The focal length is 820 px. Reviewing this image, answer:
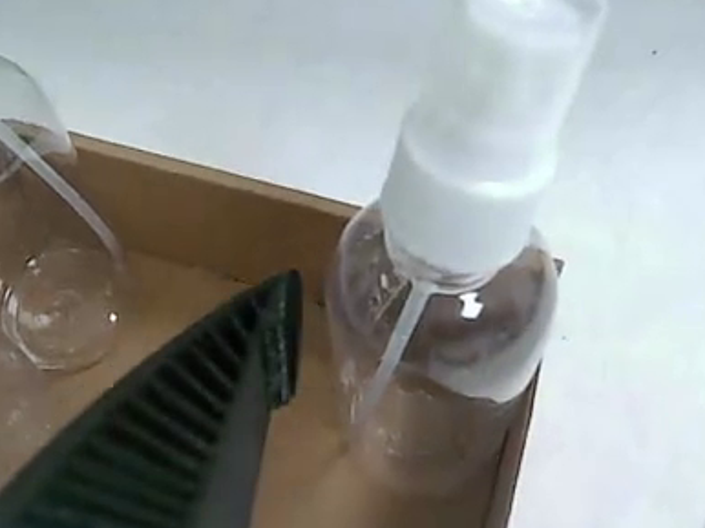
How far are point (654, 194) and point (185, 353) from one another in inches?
8.18

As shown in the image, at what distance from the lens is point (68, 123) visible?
0.979ft

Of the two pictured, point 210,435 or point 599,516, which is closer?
point 210,435

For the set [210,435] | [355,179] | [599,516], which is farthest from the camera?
[355,179]

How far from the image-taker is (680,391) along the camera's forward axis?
0.24 metres

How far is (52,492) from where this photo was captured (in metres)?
0.09

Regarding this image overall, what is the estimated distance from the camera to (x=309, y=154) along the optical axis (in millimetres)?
289

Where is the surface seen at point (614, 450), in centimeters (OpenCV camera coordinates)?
(7.1, 5.1, 22.8)

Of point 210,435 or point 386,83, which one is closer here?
point 210,435

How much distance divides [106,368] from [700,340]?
0.17 metres

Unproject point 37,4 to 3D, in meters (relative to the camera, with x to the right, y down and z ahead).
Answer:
(-0.130, -0.107, 0.336)

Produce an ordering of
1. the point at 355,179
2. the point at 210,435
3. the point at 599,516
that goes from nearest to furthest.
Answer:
the point at 210,435, the point at 599,516, the point at 355,179

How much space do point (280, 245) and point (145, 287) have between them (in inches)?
2.05

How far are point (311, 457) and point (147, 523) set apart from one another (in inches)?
5.70

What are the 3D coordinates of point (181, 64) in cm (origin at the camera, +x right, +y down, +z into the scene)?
(-6.6, -7.7, 31.3)

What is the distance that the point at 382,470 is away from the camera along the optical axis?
22.1 cm

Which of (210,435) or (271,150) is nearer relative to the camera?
(210,435)

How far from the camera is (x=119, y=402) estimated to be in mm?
101

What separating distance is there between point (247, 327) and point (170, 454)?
1.07 inches

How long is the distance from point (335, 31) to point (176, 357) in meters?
0.24

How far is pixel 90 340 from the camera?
0.25 meters

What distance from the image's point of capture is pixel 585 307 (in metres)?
0.25

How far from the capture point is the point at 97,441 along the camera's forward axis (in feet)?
0.31
